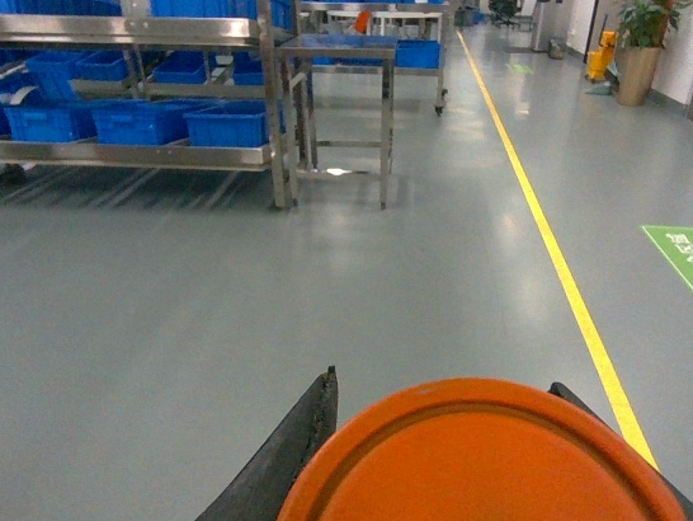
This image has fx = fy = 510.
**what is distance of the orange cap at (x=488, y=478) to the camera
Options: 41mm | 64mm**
64mm

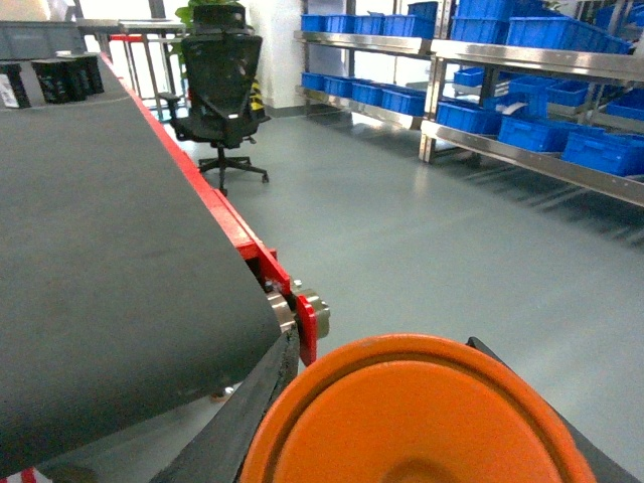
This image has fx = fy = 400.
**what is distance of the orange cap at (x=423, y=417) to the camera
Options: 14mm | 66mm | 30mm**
66mm

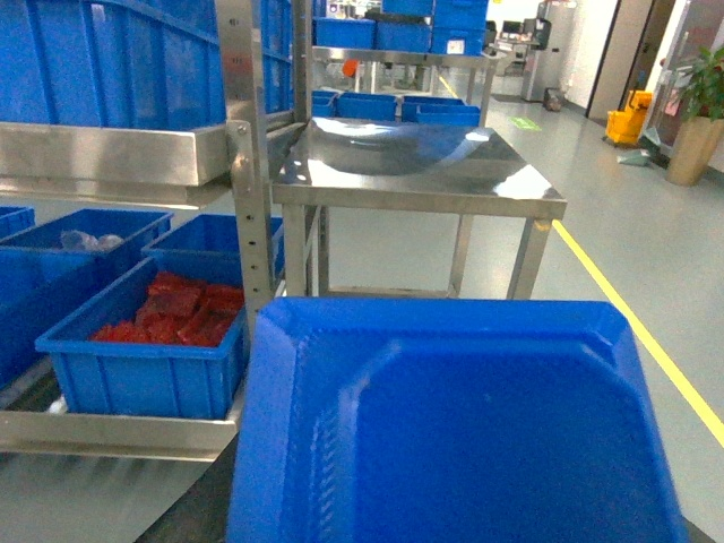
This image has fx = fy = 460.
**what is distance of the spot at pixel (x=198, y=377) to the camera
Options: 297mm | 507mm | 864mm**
864mm

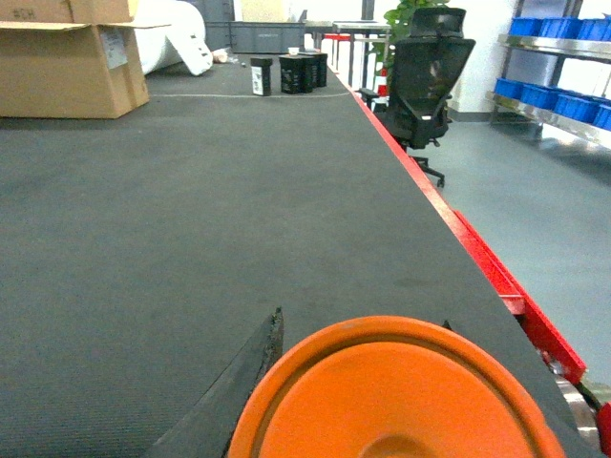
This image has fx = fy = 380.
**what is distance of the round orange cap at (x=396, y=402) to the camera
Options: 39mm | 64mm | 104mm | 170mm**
64mm

